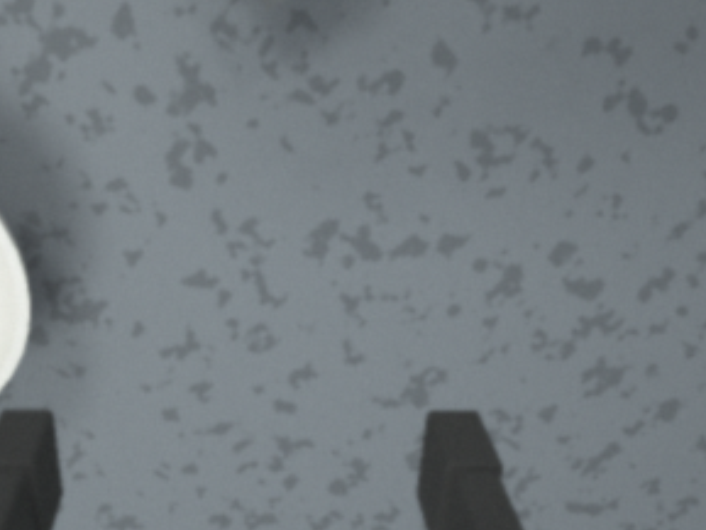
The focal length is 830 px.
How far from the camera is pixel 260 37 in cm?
23.1

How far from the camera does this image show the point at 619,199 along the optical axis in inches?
10.45

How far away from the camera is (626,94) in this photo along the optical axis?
0.830ft

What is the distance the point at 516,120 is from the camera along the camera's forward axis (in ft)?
0.824

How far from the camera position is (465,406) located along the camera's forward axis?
11.35 inches

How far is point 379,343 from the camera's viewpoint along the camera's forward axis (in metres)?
0.274

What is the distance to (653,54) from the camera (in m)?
0.250

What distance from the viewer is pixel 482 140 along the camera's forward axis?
0.827 ft

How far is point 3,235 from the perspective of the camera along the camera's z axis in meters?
0.207
